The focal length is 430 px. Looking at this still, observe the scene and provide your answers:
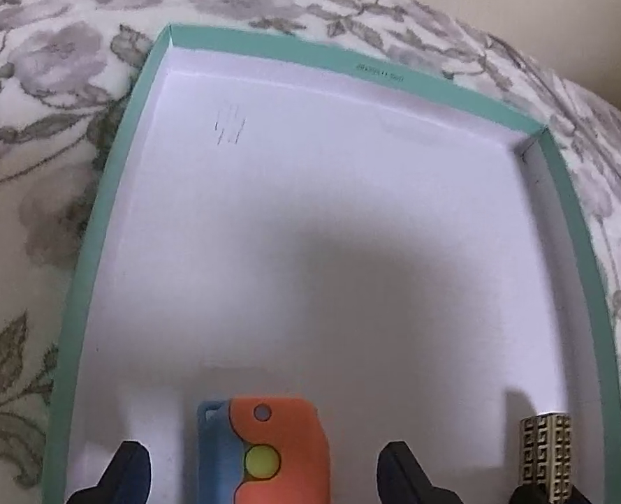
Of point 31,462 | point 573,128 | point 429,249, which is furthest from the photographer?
point 573,128

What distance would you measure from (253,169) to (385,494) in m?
0.14

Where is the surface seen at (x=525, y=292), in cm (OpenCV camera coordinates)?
(11.2, 1.6, 20.2)

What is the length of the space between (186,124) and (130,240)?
0.222 feet

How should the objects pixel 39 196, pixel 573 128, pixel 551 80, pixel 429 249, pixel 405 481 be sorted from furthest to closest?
pixel 551 80, pixel 573 128, pixel 429 249, pixel 39 196, pixel 405 481

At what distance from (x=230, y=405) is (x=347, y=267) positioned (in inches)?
3.14

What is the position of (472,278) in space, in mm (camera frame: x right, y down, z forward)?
(77, 10, 194)

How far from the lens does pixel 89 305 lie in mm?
122

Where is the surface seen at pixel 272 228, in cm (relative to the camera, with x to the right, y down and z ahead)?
(-1.5, -1.0, 17.6)

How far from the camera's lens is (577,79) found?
0.40 m

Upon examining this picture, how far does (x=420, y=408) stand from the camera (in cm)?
15.6

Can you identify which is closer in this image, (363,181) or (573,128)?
(363,181)

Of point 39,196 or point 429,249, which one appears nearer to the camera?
point 39,196

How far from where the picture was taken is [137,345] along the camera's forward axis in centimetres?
13.8

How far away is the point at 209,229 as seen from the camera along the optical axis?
0.17m

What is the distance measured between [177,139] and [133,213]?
0.04m

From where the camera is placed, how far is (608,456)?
0.15 meters

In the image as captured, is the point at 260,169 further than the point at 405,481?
Yes

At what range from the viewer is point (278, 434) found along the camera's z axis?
0.383 feet

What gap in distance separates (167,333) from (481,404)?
13.1 cm

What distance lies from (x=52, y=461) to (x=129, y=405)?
0.04 metres

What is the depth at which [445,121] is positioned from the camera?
24.3 centimetres

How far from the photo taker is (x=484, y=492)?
14.6 centimetres
